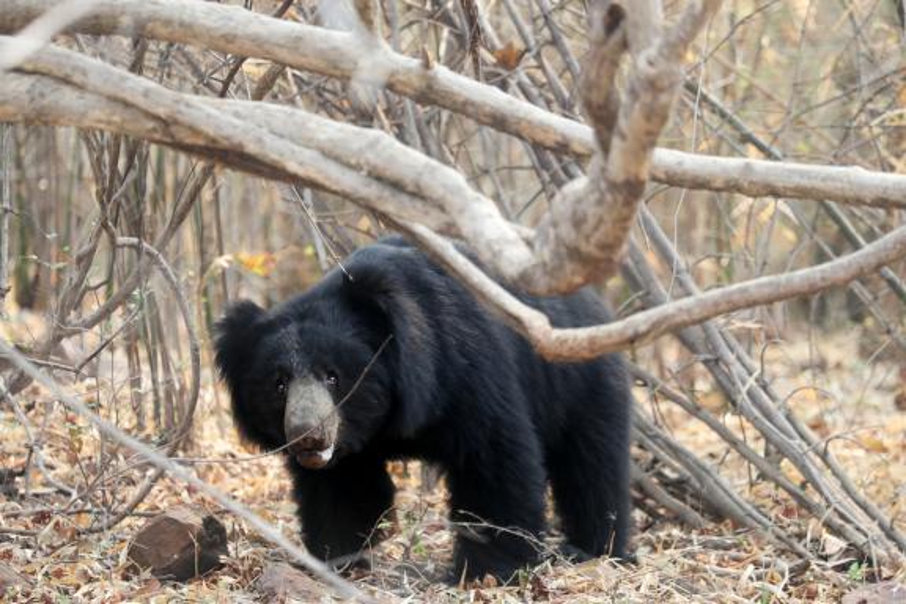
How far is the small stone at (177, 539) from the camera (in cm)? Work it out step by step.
Endpoints: (128, 545), (227, 545)
Physical span ≈ 27.7 cm
Span in the image = 227 − 128 = 99 px
Focal length ≈ 2780 px
Depth = focal length × physical span / span in the image = 2780 × 27.7 / 99 = 777.8 cm
